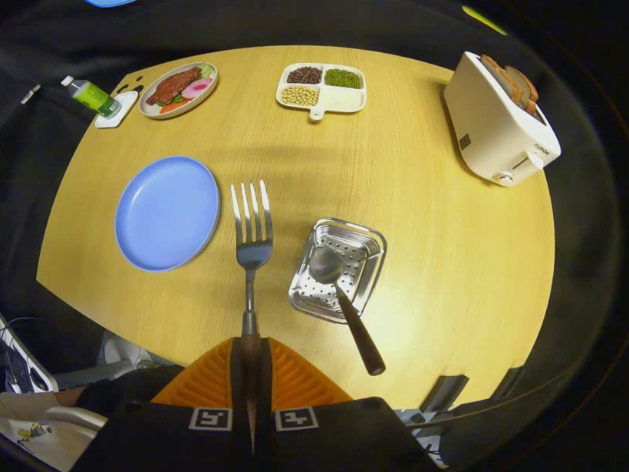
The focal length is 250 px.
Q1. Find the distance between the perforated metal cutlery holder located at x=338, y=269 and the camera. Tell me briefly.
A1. I'd estimate 0.31 meters.

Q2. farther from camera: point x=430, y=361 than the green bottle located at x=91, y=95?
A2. No.

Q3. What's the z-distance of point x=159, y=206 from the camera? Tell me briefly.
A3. 0.35 meters, roughly.

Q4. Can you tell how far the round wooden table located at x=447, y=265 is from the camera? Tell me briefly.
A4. 0.31 meters, roughly.

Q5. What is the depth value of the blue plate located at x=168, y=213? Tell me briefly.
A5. Estimated at 0.35 meters.

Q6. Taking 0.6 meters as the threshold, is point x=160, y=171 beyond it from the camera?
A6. No.

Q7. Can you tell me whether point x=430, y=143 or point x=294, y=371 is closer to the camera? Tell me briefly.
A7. It looks like point x=294, y=371 is nearer.

